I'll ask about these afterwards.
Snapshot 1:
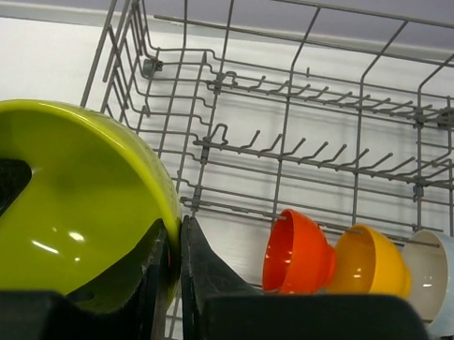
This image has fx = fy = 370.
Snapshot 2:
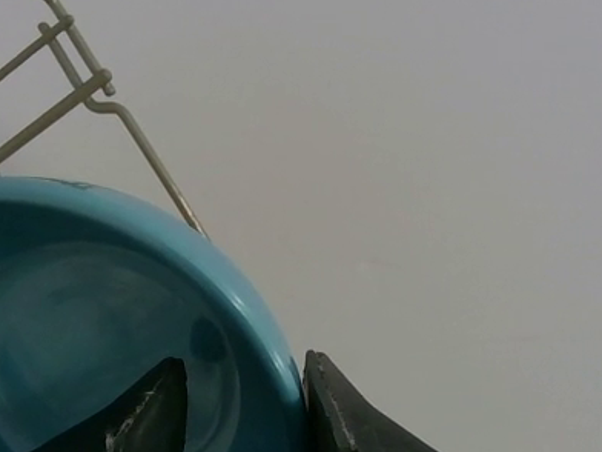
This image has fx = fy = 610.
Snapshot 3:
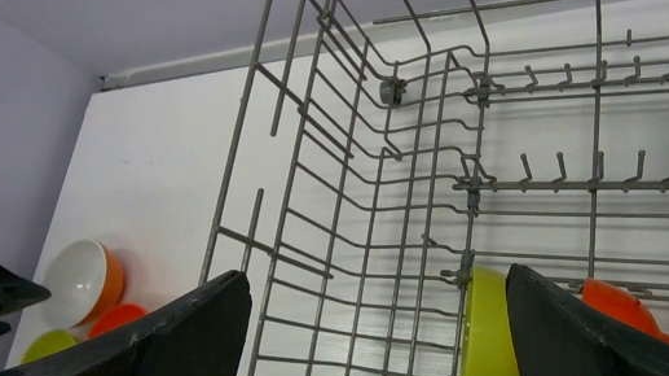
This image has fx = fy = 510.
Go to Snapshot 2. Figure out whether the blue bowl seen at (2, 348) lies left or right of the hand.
Left
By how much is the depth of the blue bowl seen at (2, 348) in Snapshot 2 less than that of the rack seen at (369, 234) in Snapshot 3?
36.2 centimetres
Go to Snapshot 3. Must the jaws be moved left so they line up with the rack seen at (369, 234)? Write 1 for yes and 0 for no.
1
